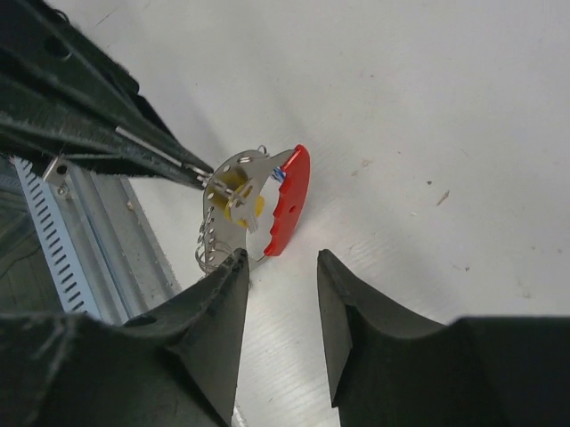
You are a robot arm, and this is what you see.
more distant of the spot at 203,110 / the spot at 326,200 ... spot at 203,110
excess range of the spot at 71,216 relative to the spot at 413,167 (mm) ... 92
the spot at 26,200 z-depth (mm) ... 403
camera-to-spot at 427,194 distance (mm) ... 278
